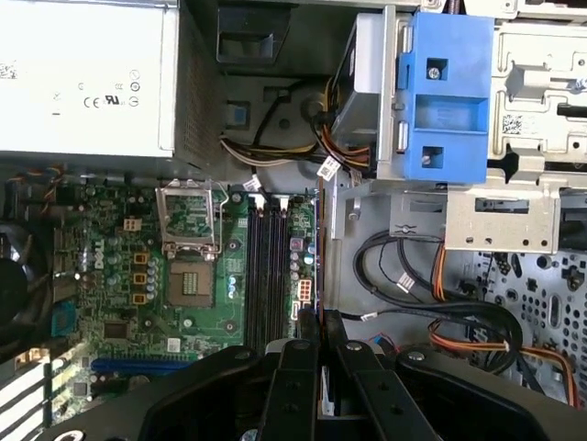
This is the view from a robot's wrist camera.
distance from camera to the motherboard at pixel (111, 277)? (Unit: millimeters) 323 millimeters
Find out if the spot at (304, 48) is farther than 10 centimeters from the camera Yep
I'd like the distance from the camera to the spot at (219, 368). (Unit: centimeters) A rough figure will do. 10 centimeters
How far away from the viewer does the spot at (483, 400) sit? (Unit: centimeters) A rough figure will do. 9 centimeters
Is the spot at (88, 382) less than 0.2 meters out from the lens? Nope
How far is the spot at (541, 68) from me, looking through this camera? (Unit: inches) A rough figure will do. 7 inches
